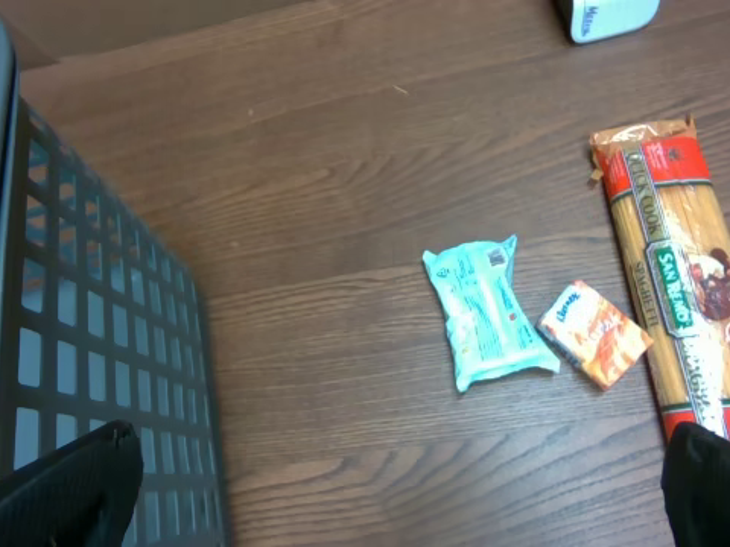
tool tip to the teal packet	309 millimeters.
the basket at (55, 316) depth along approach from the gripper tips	134 millimeters.
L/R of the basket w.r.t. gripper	Left.
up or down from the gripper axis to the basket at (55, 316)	Down.
